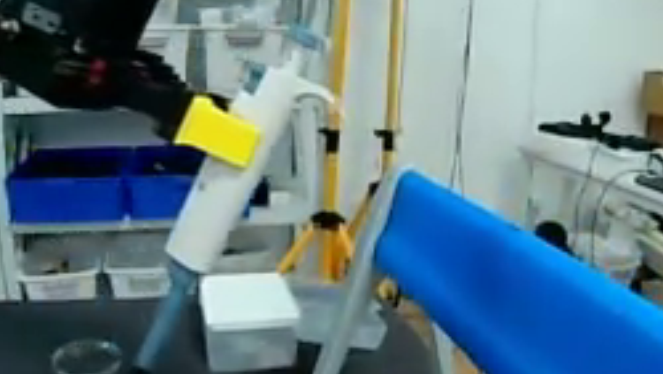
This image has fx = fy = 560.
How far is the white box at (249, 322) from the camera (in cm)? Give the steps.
Actual size ≈ 10.5 cm
Endpoints: (204, 325), (299, 319)
Size in the image = sqrt((299 - 204)^2 + (325 - 319)^2) = 95 px
Distance = focal length * actual size / size in the image = 560 * 10.5 / 95 = 61.9 cm
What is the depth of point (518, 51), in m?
2.629
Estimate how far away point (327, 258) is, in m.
1.970
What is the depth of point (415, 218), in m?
0.358
